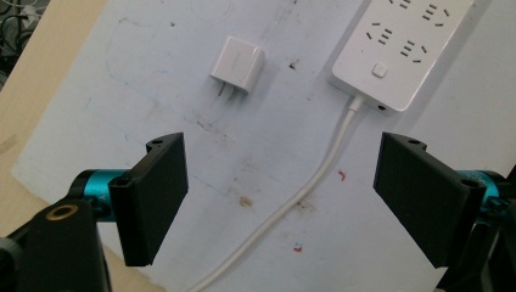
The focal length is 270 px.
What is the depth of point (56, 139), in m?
0.328
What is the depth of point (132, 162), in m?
0.317
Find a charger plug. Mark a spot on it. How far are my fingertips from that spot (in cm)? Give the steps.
Where the fingertips would meet: pixel (280, 163), depth ≈ 11.4 cm
Charger plug: pixel (237, 59), depth ≈ 28.4 cm
Ahead = object depth - fingertip depth = 28.4 - 11.4 = 17.0 cm
Right of the fingertips ≈ -3.1 cm
Down from the fingertips ≈ -10.1 cm
Total distance = √(ahead² + right² + down²) = √(17.0² + (-3.1)² + (-10.1)²) = 20.0 cm
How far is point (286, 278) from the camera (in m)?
0.293
